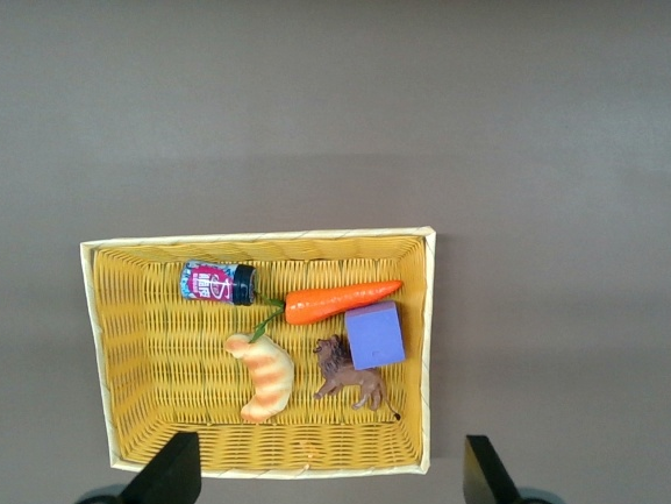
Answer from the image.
Would you say the yellow basket is wider than 200mm? Answer yes or no.
=> Yes.
Give me the direct distance from the yellow basket at pixel [120, 349] to the small dark jar at pixel [215, 283]. (Unit: millimetres)
=> 153
How far does the camera sit from the small dark jar, in millimetres?
=> 511
